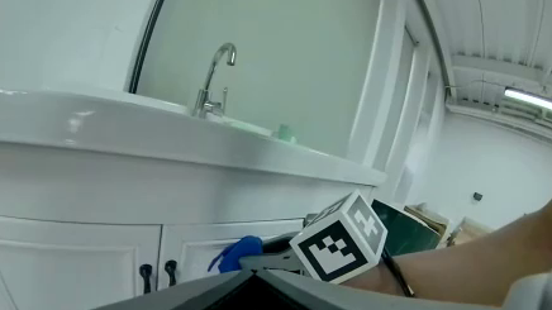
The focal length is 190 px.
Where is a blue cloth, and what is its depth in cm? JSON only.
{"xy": [251, 246], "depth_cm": 29.6}
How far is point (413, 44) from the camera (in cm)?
186.9
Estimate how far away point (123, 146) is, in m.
0.16
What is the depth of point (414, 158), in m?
2.62
